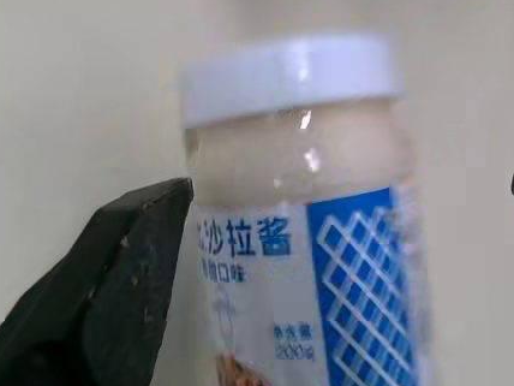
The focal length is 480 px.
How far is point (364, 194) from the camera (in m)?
0.099
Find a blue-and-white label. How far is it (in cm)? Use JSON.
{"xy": [314, 331], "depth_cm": 9.5}
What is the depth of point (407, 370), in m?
0.103
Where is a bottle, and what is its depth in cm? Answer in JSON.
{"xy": [314, 267], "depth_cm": 9.5}
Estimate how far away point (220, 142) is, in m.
0.103
